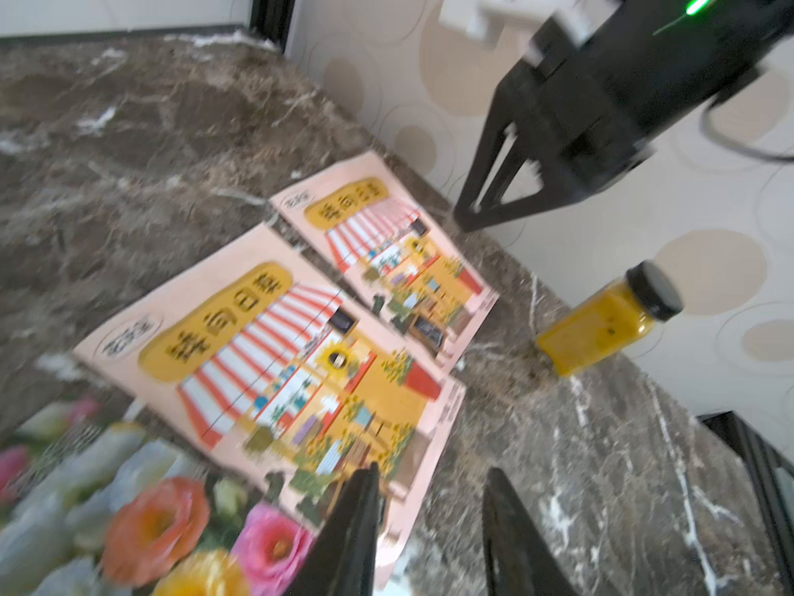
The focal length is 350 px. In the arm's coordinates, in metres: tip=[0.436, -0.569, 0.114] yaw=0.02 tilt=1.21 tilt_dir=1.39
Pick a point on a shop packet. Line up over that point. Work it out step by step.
Shop packet: at (286, 355)
Going straight down, the gripper lands at: (329, 529)
Error right in the image ≈ -0.040 m
Error up in the image ≈ 0.075 m
Image right, in the arm's axes = (cos(yaw), sin(yaw)) = (cos(0.02), sin(0.02)) = (1.000, 0.020)
Image up, in the arm's axes = (-sin(yaw), cos(yaw)) = (-0.020, 1.000)
Move = error right × image right + error up × image up = -0.040 × (1.000, 0.020) + 0.075 × (-0.020, 1.000) = (-0.042, 0.074) m
Goal = tip + move = (0.436, -0.569) + (-0.042, 0.074) = (0.394, -0.495) m
Distance to move = √((-0.042)² + 0.074²) = 0.085 m
Lined up before moving (within 0.02 m)? 0.085 ≥ 0.02, so no
